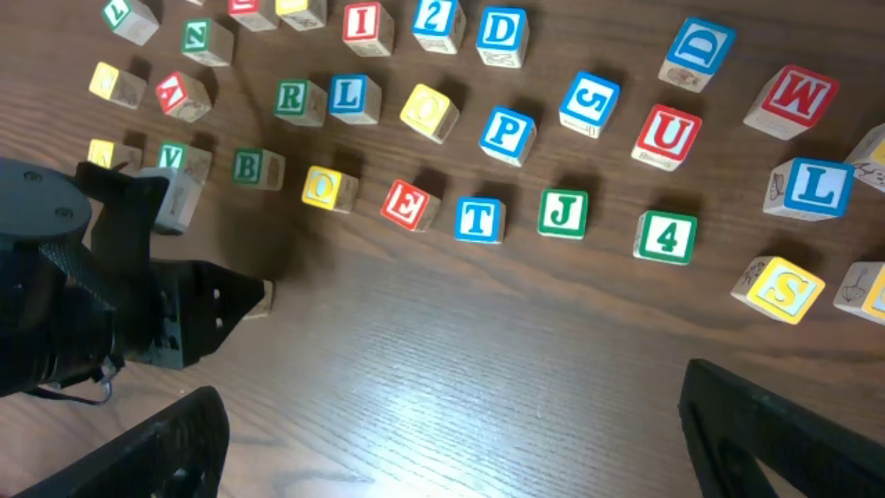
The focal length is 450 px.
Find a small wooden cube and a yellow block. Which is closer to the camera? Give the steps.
Small wooden cube: at (779, 289), depth ≈ 25.9 cm
Yellow block: at (324, 179), depth ≈ 34.9 cm
Comparison: 25.9 < 34.9
Closer: small wooden cube
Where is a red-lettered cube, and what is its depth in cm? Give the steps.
Position in the image: (410, 208)
Opposite edges: (387, 196), (432, 218)
Span in pixels = √((432 - 387)² + (218 - 196)²) = 50 px
Physical span ≈ 3.7 cm
Distance = focal length × physical span / span in pixels = 450 × 3.7 / 50 = 33.3 cm
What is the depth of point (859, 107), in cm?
27.6
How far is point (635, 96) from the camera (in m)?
0.314
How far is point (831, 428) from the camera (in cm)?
6.5
